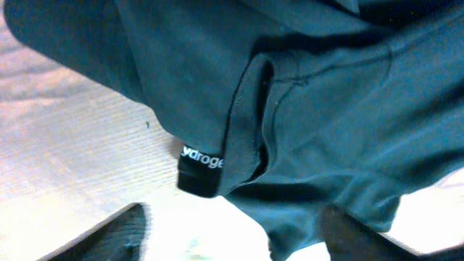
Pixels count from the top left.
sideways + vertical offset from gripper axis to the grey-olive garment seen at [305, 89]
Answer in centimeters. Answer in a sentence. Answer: To center the grey-olive garment seen at [305, 89] on the tool axis, the gripper moves 4.3 centimeters right and 3.3 centimeters up.
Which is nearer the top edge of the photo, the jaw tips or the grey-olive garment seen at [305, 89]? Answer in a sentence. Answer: The grey-olive garment seen at [305, 89] is closer to the top edge than the jaw tips.
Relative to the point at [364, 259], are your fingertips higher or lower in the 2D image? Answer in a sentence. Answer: The fingertips are higher in the 2D image.
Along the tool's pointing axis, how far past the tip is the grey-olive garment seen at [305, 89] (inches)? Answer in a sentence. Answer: Along the gripper's pointing direction, the grey-olive garment seen at [305, 89] lies ahead of the fingertips by 2.6 inches.
